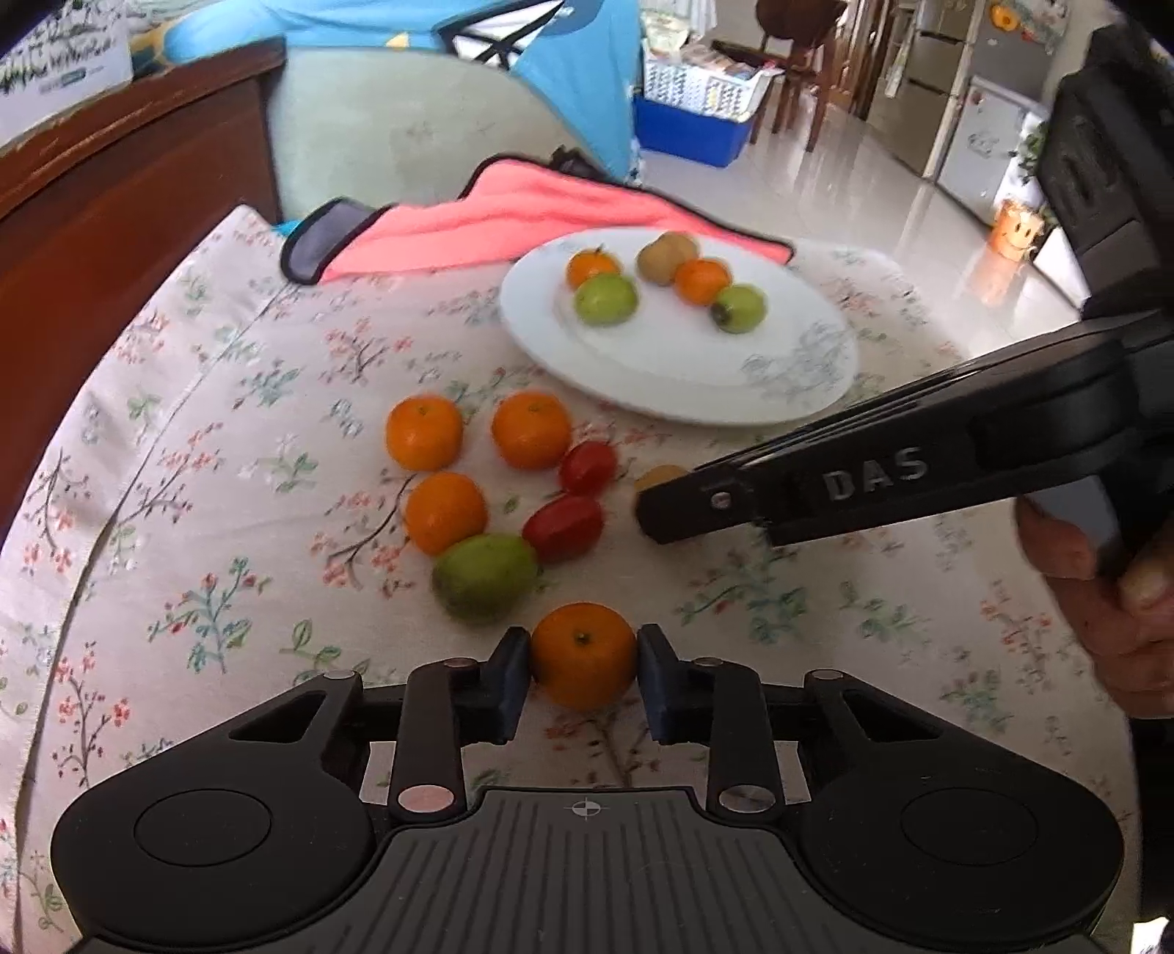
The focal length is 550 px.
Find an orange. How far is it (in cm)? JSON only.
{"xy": [585, 647], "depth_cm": 13.6}
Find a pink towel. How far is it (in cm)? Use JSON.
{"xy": [515, 207], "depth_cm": 33.1}
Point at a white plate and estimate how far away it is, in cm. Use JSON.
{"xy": [666, 362], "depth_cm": 27.0}
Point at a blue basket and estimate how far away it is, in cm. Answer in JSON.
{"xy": [711, 140], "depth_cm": 145.5}
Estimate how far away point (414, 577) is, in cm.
18.8
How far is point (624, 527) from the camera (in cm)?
20.9
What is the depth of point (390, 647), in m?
0.171
